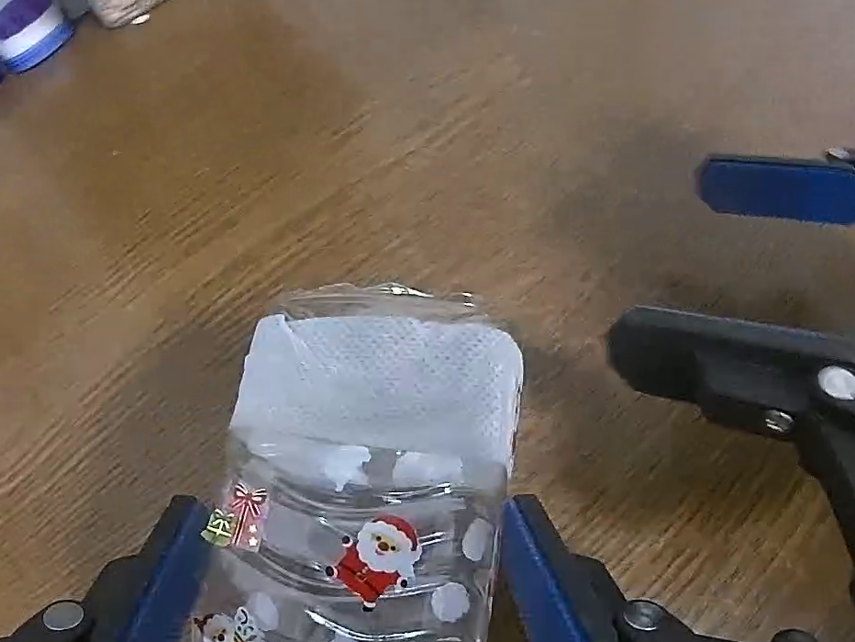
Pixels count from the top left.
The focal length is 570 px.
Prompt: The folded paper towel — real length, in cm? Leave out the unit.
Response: 6.1

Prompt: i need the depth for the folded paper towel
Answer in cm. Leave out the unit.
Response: 11.9

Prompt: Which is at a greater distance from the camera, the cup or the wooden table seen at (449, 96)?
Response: wooden table

